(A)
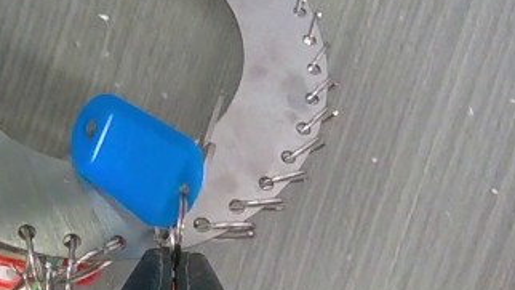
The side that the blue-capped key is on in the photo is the left.
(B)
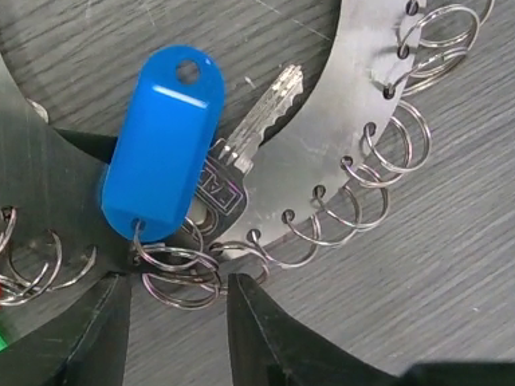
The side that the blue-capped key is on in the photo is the left.
